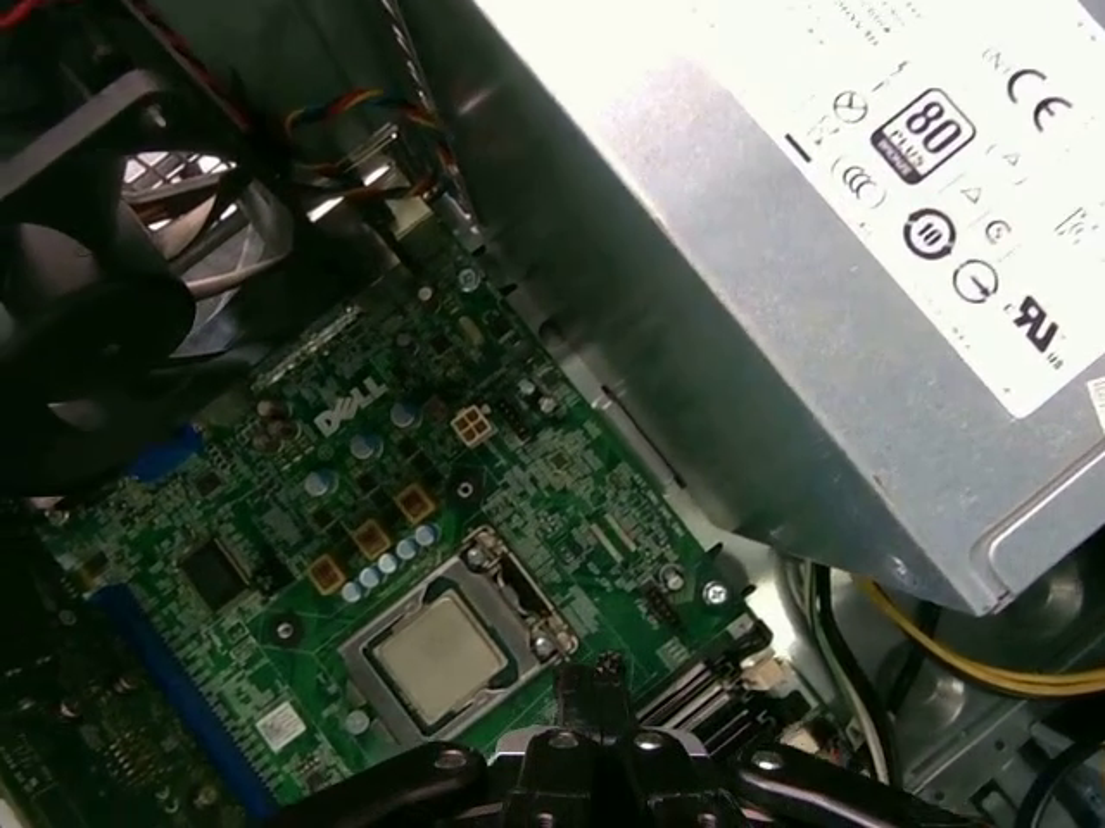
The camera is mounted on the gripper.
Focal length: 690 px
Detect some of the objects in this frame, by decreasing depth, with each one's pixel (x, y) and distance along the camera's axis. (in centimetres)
- green expansion card: [387, 540]; 21.9 cm
- silver CPU processor: [477, 628]; 21.8 cm
- multicolored wire bundle: [422, 187]; 20.6 cm
- yellow cable: [884, 606]; 18.9 cm
- green expansion card: [87, 740]; 17.7 cm
- multicolored wire bundle: [322, 112]; 15.2 cm
- black cooling fan: [128, 233]; 12.9 cm
- multicolored wire bundle: [171, 37]; 12.2 cm

